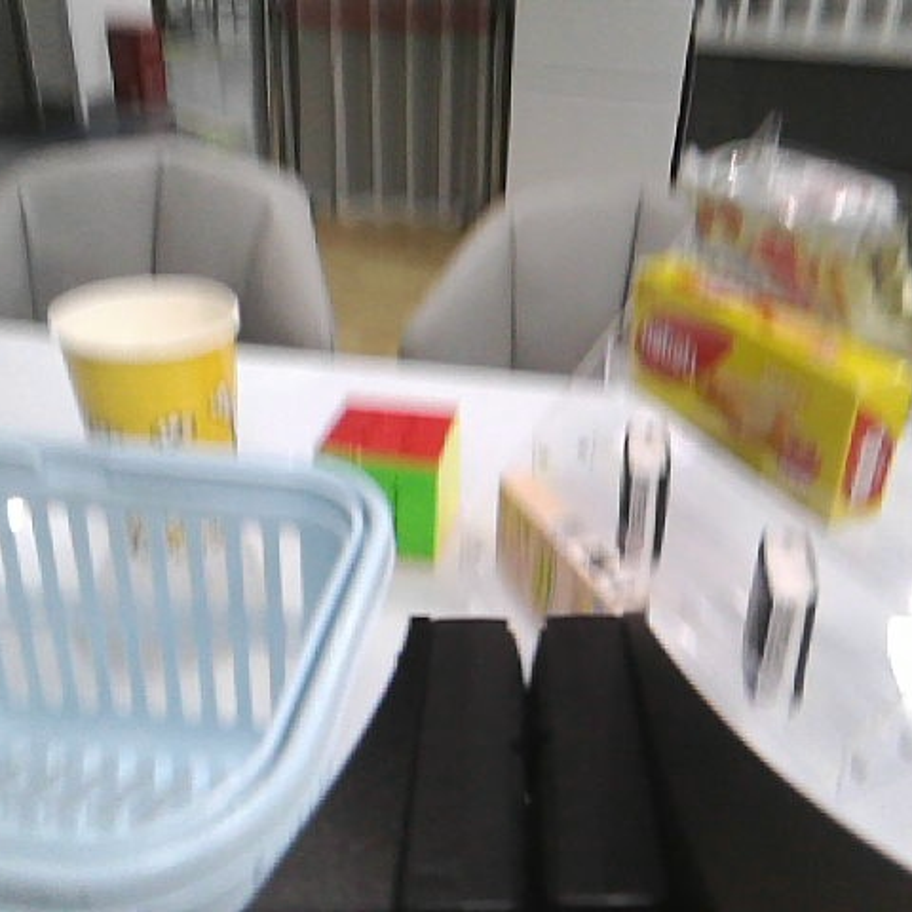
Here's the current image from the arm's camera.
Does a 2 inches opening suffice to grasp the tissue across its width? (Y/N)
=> Y.
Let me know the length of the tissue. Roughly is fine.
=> Approx. 3 inches.
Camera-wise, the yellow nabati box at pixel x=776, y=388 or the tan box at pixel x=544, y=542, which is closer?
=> The yellow nabati box.
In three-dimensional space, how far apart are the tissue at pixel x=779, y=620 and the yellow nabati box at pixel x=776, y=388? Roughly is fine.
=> Approx. 5 inches.
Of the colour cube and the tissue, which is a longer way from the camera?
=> The colour cube.
